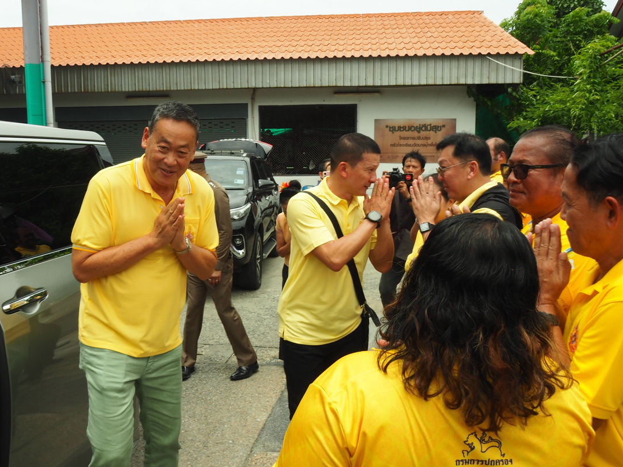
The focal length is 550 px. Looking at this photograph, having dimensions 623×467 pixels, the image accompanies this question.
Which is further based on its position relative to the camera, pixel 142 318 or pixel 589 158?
pixel 142 318

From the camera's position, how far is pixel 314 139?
1501cm

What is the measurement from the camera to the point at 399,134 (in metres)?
14.6

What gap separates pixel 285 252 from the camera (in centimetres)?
372

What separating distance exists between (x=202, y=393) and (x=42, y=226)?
7.56 ft

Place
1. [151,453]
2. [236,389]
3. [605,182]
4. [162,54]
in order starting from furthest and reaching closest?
[162,54] → [236,389] → [151,453] → [605,182]

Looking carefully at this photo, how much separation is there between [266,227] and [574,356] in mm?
8036

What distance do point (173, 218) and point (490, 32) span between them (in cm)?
1548

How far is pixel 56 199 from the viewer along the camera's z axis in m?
2.78

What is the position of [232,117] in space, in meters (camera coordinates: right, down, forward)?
(-2.16, -3.14, 14.94)

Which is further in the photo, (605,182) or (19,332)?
(19,332)

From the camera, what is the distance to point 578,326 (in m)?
1.67

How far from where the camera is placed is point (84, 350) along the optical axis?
2.40m

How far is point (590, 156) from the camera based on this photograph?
1676 millimetres

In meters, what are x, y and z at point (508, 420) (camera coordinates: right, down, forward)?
(0.42, 0.40, 1.20)

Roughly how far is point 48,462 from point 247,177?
6.77 metres

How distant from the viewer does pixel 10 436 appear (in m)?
2.03

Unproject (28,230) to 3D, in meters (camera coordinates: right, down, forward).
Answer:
(-1.29, -0.01, 2.46)

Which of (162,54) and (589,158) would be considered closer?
(589,158)

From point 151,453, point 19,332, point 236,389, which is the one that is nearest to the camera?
point 19,332

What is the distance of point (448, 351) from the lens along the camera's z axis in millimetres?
1184

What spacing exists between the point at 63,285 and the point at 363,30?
16.0 m

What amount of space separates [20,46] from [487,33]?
46.9ft
